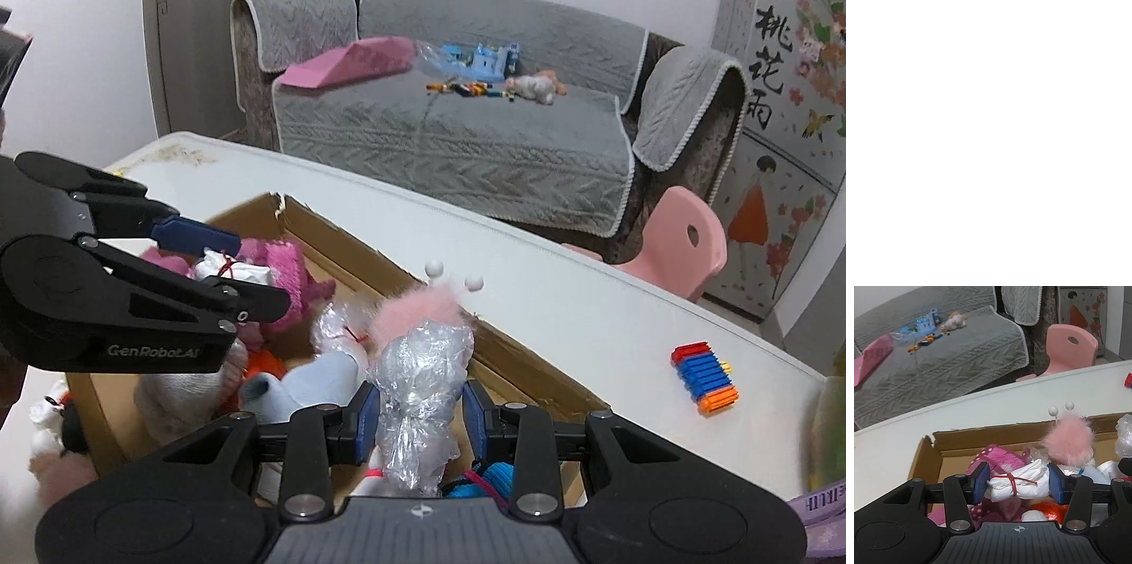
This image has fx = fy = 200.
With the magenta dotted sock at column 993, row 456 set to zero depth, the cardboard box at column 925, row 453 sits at 6.7 cm.
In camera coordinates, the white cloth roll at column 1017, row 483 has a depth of 12.6 cm.
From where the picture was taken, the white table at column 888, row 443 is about 34.3 cm away.
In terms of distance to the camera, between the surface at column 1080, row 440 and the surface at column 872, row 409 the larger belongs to the surface at column 872, row 409.
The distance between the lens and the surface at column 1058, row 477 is 10.7 cm.
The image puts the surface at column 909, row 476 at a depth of 21.4 cm.
